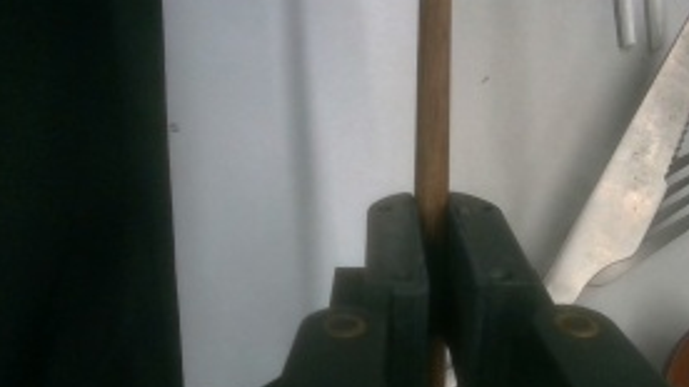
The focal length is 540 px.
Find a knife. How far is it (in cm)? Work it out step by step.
Pixel: (612, 225)
Edges: (626, 134), (672, 159)
Apparent size = √((672 - 626)² + (159 - 134)²) = 52 px
True size ≈ 1.6 cm
Distance from the camera = focal length · true size / apparent size = 540 · 1.6 / 52 = 16.6 cm
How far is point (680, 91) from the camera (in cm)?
17.1
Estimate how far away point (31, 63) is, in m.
0.183
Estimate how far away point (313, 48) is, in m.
0.178
